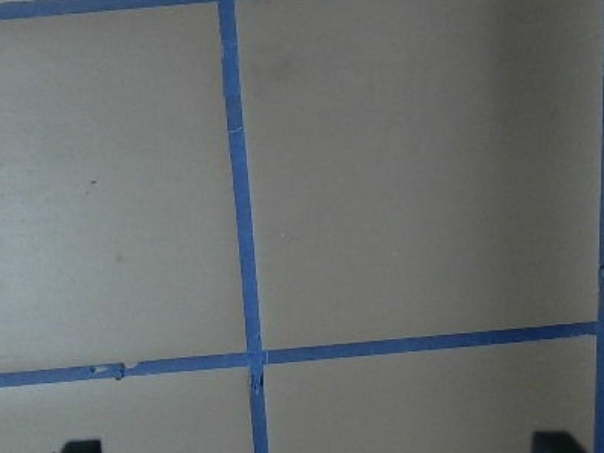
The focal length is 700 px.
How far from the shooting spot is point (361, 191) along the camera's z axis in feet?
1.50

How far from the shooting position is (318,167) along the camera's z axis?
0.45 meters

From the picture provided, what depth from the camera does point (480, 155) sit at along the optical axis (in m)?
0.46

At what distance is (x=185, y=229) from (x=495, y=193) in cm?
20.2

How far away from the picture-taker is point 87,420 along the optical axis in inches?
18.95

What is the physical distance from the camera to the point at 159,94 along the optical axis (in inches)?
16.95

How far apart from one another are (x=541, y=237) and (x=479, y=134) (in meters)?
0.08

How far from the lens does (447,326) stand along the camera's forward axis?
48.5 centimetres

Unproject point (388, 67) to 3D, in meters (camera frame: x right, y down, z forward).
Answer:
(0.053, -0.099, 0.438)

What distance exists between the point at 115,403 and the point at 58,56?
0.767 feet

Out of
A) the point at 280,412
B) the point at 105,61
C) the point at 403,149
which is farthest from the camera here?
the point at 280,412

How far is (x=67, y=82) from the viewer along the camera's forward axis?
1.391 feet

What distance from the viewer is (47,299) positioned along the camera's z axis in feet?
1.50

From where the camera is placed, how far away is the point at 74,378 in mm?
473

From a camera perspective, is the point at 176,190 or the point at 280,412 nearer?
the point at 176,190

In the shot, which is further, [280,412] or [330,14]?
[280,412]

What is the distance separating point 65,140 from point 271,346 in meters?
0.19

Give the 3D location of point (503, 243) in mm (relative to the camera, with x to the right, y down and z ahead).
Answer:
(132, 11, 473)

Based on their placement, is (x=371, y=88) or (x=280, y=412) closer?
(x=371, y=88)

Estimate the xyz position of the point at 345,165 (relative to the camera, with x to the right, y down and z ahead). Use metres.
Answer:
(0.028, -0.039, 0.452)

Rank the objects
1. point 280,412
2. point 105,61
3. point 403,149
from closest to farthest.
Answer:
point 105,61, point 403,149, point 280,412

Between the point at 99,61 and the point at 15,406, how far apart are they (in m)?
0.24

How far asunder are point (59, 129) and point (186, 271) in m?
0.12
